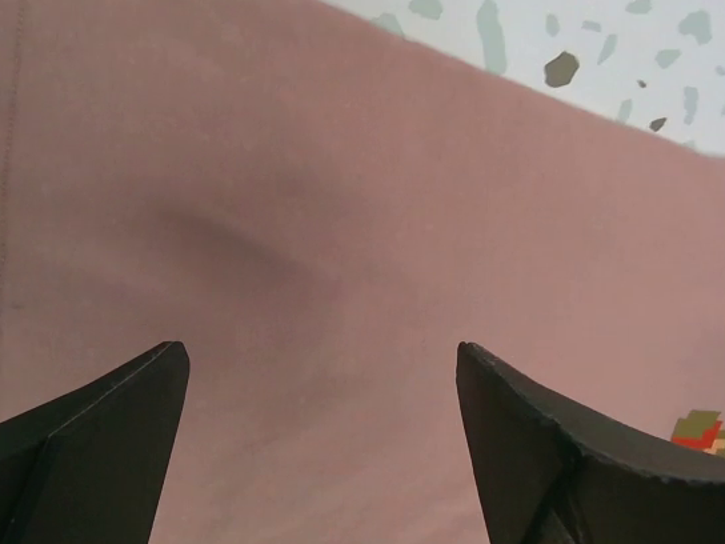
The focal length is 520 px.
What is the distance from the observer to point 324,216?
212 millimetres

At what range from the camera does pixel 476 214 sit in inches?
9.35

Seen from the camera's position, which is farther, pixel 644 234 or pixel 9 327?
pixel 644 234

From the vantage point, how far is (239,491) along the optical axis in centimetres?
23.1

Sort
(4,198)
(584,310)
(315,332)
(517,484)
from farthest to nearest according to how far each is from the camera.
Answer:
1. (584,310)
2. (315,332)
3. (4,198)
4. (517,484)

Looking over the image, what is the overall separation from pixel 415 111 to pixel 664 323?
0.199 meters

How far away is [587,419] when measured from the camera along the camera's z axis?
0.298 ft

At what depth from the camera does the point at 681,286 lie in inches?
11.73

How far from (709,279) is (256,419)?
0.267m

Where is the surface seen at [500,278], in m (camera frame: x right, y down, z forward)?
(0.066, 0.003, 0.251)

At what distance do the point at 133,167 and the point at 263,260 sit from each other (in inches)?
2.31

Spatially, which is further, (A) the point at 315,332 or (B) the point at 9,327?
(A) the point at 315,332

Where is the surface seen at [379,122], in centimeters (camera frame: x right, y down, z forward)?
(0.7, -6.1, 21.0)

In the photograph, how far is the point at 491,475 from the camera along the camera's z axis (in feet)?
0.377

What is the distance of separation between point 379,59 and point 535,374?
176mm

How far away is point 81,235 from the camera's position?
0.181 m

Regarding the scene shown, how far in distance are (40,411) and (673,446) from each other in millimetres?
106

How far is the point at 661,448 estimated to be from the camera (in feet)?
0.256

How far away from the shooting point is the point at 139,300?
19.4 centimetres

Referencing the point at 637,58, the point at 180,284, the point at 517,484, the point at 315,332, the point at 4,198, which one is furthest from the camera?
the point at 637,58

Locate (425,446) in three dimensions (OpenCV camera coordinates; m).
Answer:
(0.032, 0.087, 0.262)

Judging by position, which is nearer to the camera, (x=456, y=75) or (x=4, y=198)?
(x=4, y=198)

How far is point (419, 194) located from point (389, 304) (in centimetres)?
5.0
